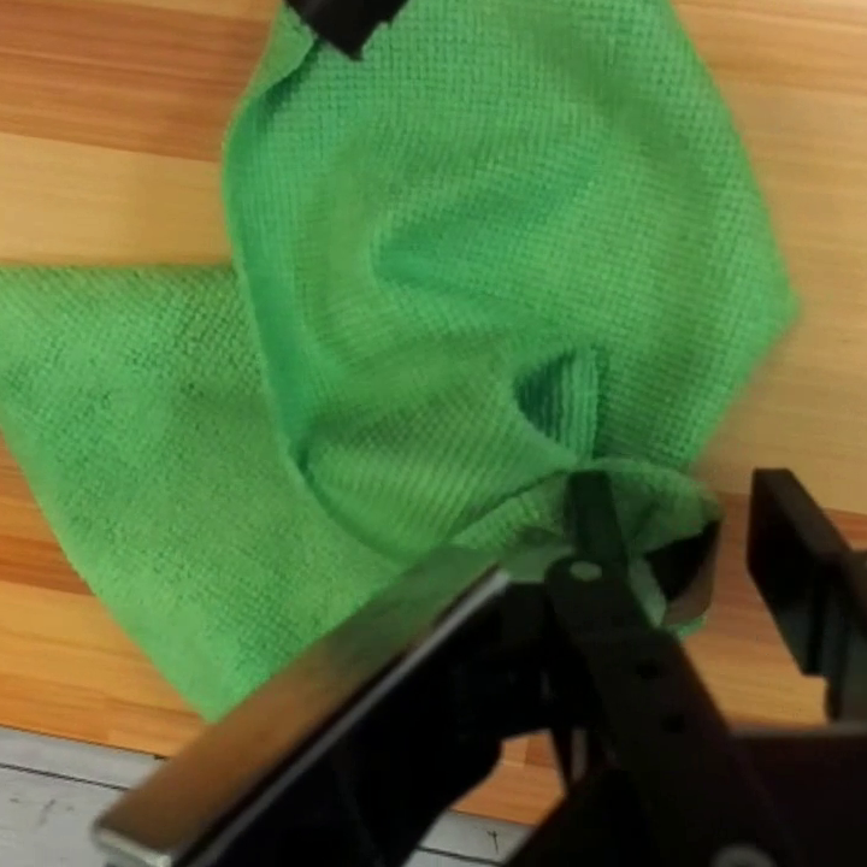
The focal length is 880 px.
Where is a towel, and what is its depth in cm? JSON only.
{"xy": [488, 320], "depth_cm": 17.9}
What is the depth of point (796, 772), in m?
0.089
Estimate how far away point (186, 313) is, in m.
0.188
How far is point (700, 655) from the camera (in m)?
0.210
